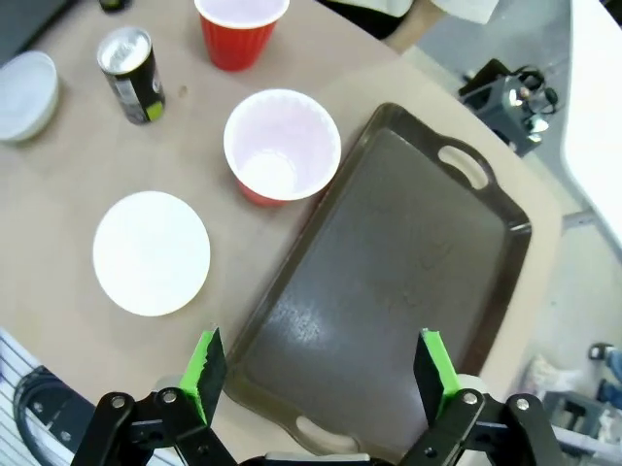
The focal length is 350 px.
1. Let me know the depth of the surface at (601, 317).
146 centimetres from the camera.
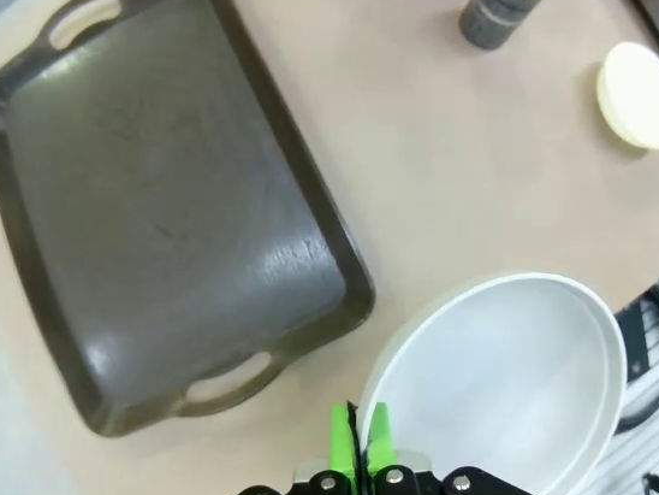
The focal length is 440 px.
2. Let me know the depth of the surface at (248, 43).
36 centimetres from the camera.
